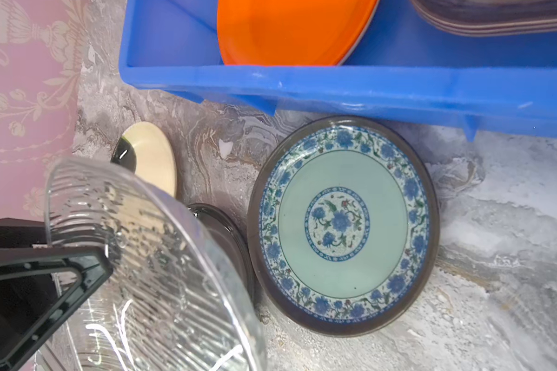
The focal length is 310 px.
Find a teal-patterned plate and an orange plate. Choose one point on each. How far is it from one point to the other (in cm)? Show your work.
Teal-patterned plate: at (342, 212), depth: about 24.2 cm
Orange plate: at (296, 5), depth: about 25.1 cm
Difference across the image: about 15.9 cm
Depth difference = 25.1 - 24.2 = 0.9 cm
Total distance = sqrt(difference across the image^2 + depth difference^2) = sqrt(15.9^2 + 0.9^2) = 15.9 cm
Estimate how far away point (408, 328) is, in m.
0.214
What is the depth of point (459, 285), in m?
0.197
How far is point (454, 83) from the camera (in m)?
0.114
